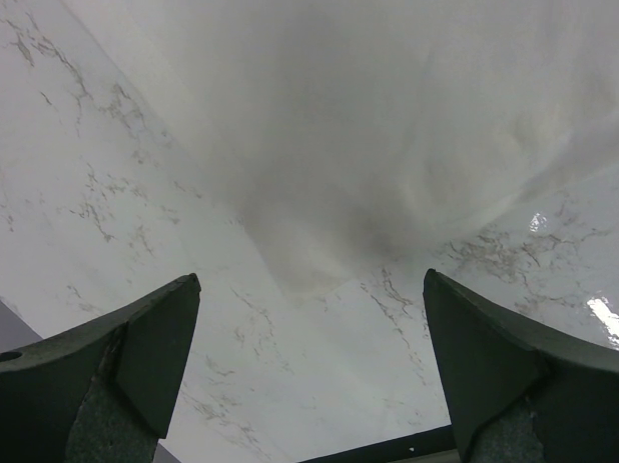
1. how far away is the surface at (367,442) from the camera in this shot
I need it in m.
0.234 m.
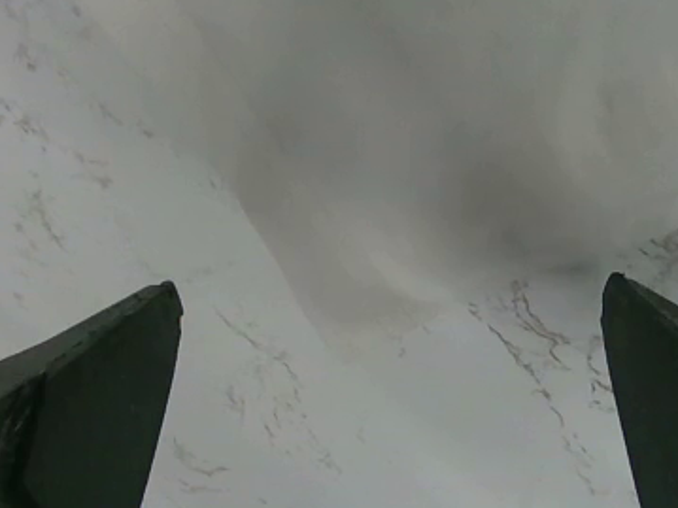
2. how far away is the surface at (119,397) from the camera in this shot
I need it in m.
0.121 m.
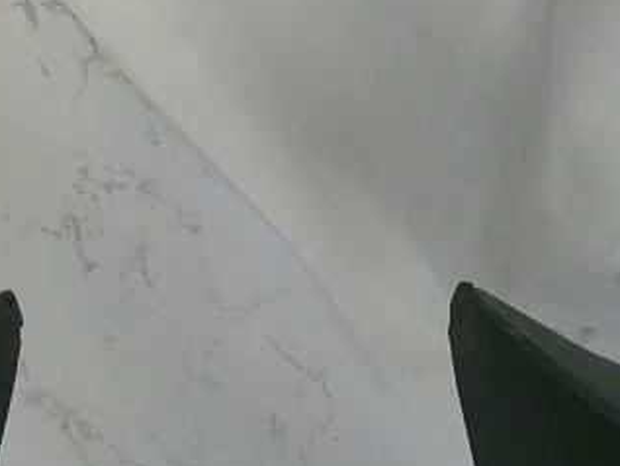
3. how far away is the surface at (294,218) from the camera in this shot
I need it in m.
0.247 m.
